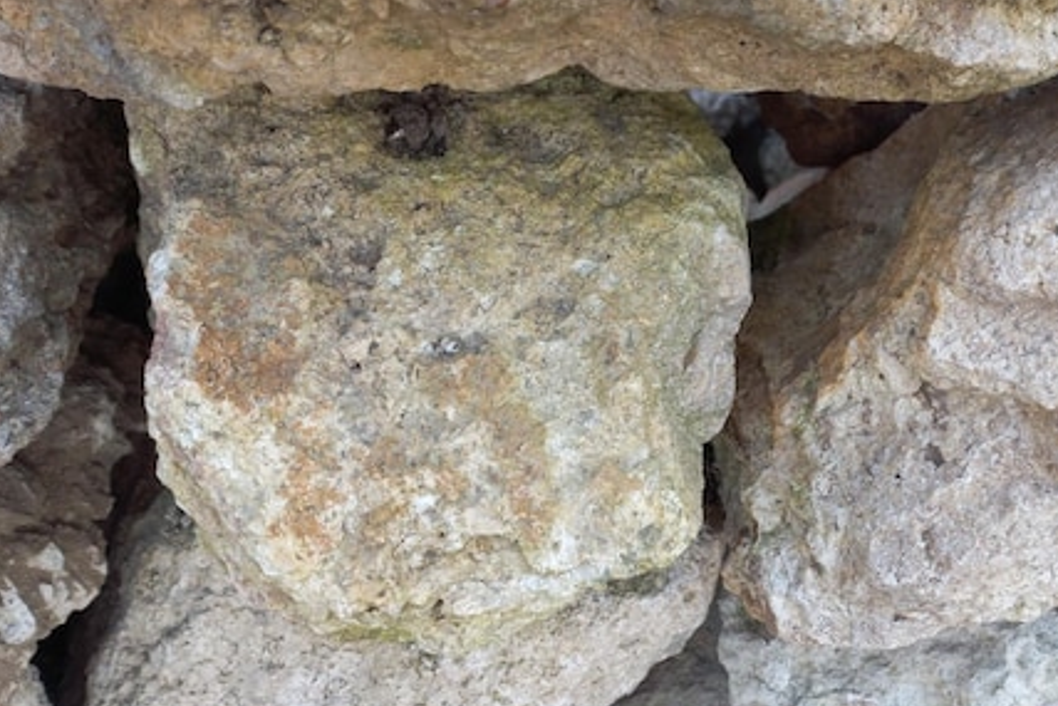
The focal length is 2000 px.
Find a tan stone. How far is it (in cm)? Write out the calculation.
Pixel: (439, 343)
Endpoints: (152, 357), (737, 323)
Size in the image = √((737 - 152)² + (357 - 323)²) = 586 px
Actual size ≈ 17.8 cm
Depth = focal length · actual size / size in the image = 2000 · 17.8 / 586 = 60.8 cm
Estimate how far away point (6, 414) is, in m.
0.653
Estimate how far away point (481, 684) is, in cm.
70.6
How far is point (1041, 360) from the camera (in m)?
0.606
